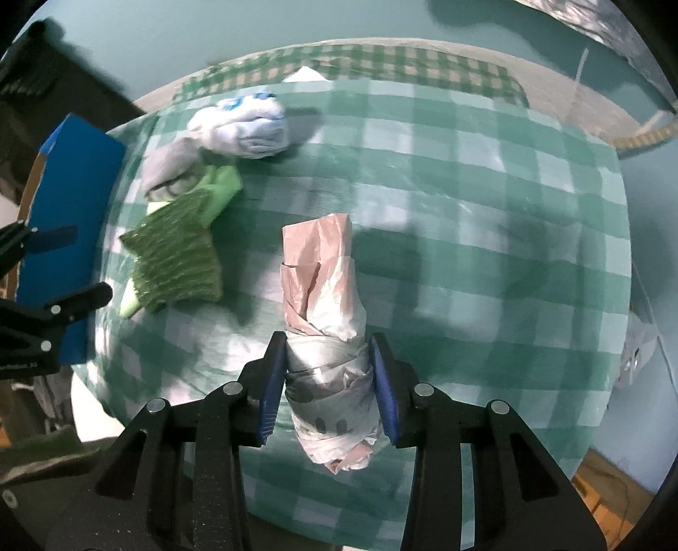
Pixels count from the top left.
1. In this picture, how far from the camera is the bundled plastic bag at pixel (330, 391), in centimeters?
9.1
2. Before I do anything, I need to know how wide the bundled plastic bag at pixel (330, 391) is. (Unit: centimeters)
3.2
